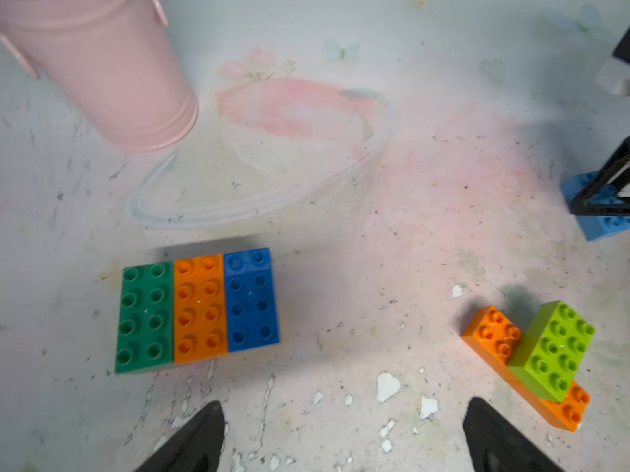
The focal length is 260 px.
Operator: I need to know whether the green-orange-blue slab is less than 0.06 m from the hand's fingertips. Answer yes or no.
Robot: No
